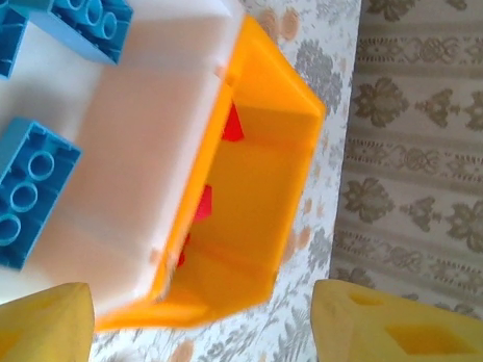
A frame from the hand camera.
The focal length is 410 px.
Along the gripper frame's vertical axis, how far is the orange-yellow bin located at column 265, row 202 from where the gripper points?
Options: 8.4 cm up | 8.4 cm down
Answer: 8.4 cm down
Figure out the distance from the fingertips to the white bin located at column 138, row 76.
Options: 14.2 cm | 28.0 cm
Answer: 14.2 cm
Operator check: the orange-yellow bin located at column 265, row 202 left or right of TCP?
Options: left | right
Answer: right
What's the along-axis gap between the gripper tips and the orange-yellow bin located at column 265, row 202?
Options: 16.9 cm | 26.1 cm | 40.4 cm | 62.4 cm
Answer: 16.9 cm
